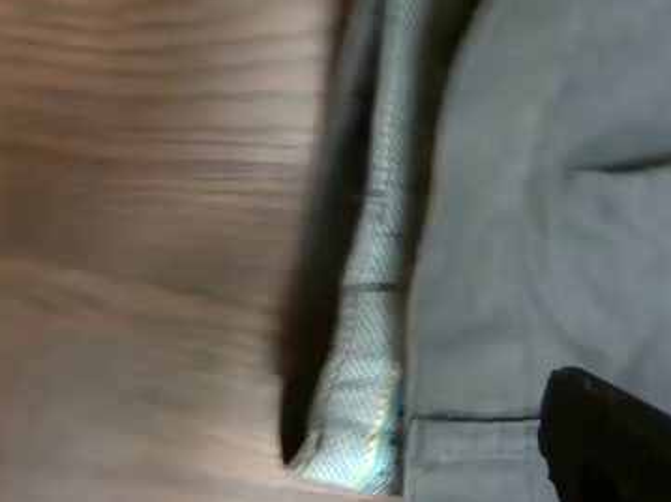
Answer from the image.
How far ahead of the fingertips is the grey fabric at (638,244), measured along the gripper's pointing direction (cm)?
Counting only the direction the gripper points, the grey fabric at (638,244) is ahead of the jaw tips by 12 cm.

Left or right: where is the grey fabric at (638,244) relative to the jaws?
The grey fabric at (638,244) is positioned to the gripper's right.

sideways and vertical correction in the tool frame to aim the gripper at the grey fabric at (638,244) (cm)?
Aligning the claw with the grey fabric at (638,244) in gripper coordinates takes 14 cm to the right and 5 cm down.

